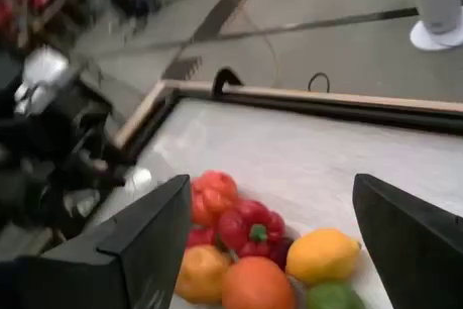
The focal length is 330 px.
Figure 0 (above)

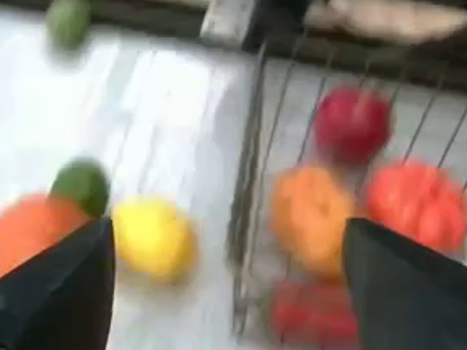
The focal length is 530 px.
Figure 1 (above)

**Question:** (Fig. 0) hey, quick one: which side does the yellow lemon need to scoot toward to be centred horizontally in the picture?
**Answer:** Left.

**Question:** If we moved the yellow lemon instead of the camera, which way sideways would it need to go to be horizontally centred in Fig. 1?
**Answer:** Right.

